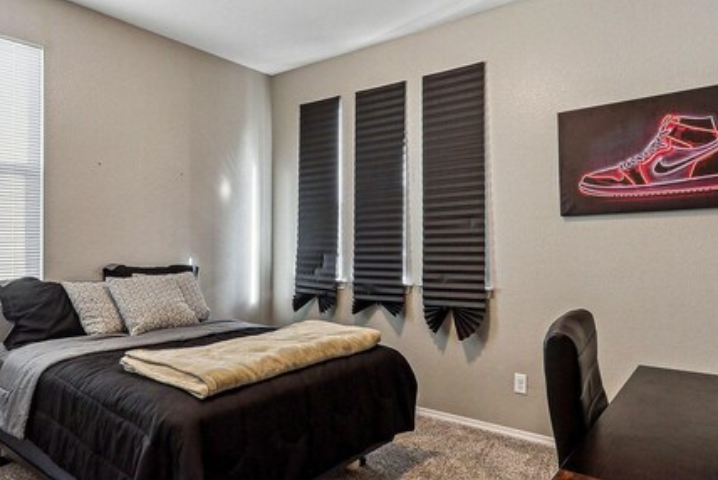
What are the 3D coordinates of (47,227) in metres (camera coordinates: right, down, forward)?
(-1.95, -0.08, 3.10)

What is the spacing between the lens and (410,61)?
370cm

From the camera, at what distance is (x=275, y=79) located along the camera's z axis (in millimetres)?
4617

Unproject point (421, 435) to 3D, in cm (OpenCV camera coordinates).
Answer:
(41, 126, 318)

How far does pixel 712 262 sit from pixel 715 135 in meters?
0.65

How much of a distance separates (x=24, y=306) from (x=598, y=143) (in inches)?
132

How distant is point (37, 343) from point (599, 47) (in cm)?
354

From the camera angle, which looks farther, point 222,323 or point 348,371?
point 222,323

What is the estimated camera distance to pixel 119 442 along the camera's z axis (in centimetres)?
179

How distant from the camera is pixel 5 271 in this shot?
9.69 feet

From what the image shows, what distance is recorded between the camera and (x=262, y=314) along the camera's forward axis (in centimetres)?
451

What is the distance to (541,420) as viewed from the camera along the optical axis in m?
3.08

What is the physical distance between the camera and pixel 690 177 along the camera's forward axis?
2.58m

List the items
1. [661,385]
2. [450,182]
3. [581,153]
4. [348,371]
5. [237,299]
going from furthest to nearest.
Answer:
[237,299] > [450,182] > [581,153] > [348,371] > [661,385]

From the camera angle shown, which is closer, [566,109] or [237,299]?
[566,109]

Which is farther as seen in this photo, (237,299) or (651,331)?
(237,299)

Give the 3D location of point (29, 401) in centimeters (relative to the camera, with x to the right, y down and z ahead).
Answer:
(-149, 73, 223)

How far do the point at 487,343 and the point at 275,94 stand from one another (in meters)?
2.92

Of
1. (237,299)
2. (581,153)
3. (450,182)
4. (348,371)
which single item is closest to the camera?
(348,371)

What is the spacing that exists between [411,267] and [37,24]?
9.49 ft

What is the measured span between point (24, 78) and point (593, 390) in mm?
3476

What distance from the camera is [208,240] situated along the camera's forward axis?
406 cm

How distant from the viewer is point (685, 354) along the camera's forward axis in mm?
2596
